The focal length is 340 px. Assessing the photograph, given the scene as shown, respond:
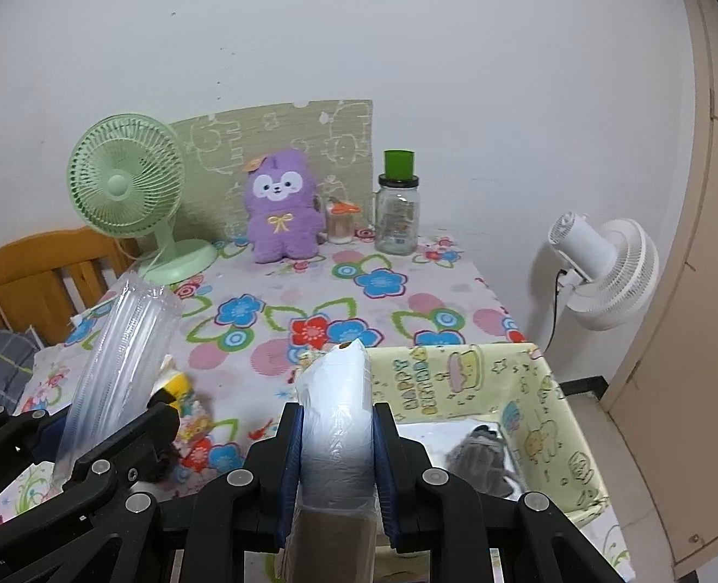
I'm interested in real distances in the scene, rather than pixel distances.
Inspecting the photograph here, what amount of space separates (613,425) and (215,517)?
1.571 m

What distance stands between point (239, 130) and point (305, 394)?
64.2 cm

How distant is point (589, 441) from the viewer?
99.9 centimetres

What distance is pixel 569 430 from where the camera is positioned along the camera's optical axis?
0.183 m

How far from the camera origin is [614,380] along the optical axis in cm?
106.1

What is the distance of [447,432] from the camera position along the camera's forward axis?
0.280 metres

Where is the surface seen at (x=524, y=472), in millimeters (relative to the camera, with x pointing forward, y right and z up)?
(222, 140, -143)

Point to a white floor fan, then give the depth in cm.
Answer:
(605,272), 60.3 cm

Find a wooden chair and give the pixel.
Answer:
(39, 278)

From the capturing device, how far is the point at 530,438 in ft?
0.736

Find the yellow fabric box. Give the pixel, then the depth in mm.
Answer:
(545, 392), 219 mm

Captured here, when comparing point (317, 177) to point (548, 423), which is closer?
point (548, 423)

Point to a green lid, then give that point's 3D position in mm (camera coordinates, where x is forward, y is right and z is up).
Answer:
[398,165], at (538, 69, 214)

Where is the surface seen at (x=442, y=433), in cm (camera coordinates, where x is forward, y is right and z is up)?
(27.9, 7.8, -12.7)

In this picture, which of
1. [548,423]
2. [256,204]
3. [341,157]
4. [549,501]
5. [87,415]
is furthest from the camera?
[341,157]

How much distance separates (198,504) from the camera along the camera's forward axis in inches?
2.30

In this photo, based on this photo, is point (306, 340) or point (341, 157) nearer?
point (306, 340)

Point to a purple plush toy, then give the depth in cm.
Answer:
[281,207], 57.1 cm

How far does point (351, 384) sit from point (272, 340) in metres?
0.318

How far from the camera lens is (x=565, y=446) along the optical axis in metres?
0.181

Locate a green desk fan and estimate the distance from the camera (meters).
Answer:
(131, 196), 0.418 meters

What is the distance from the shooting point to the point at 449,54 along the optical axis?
544mm

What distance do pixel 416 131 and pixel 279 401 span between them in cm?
57.9
